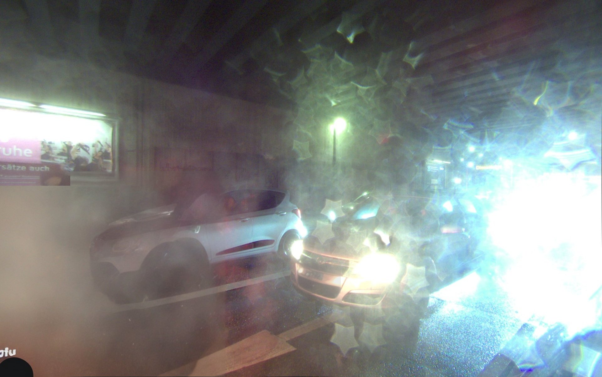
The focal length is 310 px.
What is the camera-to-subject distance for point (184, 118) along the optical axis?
1119cm

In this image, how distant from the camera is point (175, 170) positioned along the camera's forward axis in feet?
36.1

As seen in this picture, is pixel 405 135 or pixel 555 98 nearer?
pixel 555 98

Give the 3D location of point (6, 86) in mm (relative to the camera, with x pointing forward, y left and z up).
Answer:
(8042, 7507, 2432)

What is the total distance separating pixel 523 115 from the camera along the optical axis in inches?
668

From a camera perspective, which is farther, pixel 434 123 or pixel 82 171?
pixel 434 123

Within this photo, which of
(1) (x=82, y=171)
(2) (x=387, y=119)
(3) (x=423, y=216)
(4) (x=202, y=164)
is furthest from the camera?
(2) (x=387, y=119)

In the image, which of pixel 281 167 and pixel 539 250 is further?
pixel 281 167

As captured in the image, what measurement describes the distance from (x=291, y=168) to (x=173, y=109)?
5.80 m

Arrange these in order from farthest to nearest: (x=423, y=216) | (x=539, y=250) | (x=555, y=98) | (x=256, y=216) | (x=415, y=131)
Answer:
(x=415, y=131)
(x=555, y=98)
(x=539, y=250)
(x=256, y=216)
(x=423, y=216)

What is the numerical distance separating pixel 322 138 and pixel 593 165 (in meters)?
60.9

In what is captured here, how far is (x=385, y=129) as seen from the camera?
22.1m

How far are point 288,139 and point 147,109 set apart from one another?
20.3ft

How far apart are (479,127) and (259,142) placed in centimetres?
1600

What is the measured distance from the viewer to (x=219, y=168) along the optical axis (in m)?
12.1

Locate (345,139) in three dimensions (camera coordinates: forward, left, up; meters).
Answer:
(17.24, -2.68, 2.41)

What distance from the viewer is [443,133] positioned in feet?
77.4

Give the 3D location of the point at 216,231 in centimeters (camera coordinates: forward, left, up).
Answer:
(528, 136, -76)

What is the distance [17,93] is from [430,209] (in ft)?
33.9

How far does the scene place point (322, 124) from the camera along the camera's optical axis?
16.0 metres

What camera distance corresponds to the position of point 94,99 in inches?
368

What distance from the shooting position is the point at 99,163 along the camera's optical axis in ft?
30.7

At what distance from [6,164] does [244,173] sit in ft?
23.6
